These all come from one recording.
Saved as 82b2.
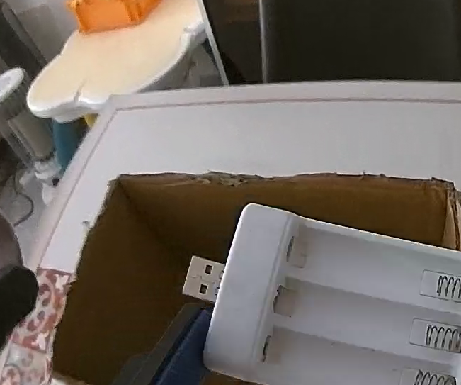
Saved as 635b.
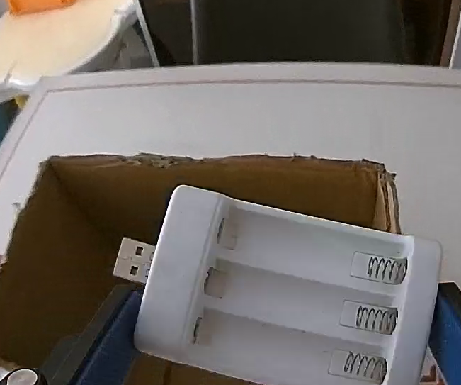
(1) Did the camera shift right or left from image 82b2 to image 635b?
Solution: right
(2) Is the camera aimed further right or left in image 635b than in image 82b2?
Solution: right
